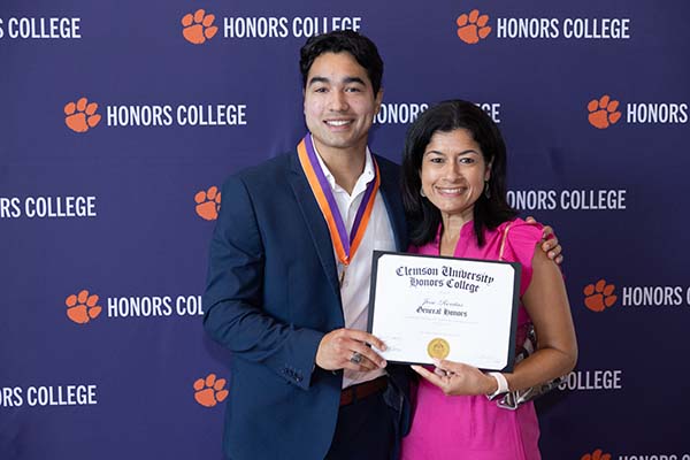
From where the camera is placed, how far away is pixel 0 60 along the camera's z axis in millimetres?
2713

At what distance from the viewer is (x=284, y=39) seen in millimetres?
2803

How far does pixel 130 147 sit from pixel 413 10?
1.28 m

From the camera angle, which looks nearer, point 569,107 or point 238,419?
point 238,419

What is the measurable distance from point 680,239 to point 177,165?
2.20 meters

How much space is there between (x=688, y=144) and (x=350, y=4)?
5.21 feet

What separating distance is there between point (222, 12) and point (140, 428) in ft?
5.78

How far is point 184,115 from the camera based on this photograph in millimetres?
2799

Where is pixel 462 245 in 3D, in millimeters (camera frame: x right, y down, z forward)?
(332, 44, 1944)

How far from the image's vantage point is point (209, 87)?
280 cm

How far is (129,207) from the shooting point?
2.82m

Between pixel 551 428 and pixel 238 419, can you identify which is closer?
pixel 238 419

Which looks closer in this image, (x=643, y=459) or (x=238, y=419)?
(x=238, y=419)

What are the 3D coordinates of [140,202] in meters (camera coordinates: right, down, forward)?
(-0.83, -0.11, 2.82)

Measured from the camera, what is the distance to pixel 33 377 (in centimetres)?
286

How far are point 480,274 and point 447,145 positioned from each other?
378 mm

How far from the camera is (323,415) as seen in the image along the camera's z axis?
77.2 inches

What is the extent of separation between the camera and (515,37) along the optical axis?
2.89 metres

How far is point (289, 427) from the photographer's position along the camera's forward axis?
2.00m

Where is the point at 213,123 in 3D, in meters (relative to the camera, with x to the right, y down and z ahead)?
(-0.54, -0.43, 2.81)

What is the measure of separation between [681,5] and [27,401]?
323cm
